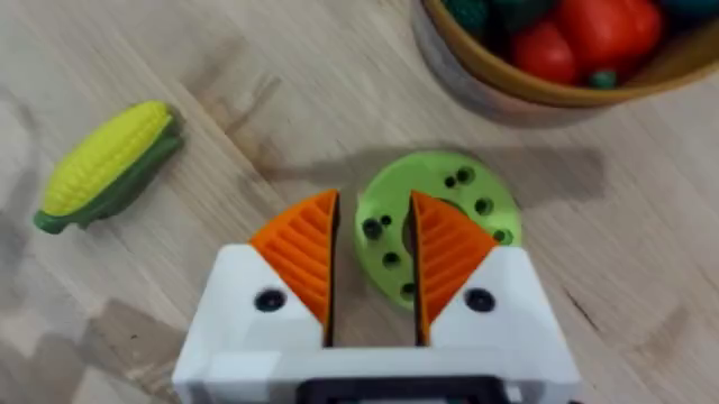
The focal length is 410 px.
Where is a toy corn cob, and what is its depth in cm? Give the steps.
Position in the image: (103, 174)
Opposite edges: (43, 229), (172, 114)
Span in the image = sqrt((172 - 43)^2 + (229 - 114)^2) = 173 px
Actual span ≈ 9.2 cm
Depth = focal length * actual span / span in the image = 410 * 9.2 / 173 = 21.8 cm
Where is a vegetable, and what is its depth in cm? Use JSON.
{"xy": [588, 44], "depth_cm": 17.4}
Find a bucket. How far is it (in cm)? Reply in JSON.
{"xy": [685, 62], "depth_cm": 15.0}
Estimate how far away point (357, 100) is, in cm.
23.7
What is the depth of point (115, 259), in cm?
24.7
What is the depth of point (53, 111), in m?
0.25
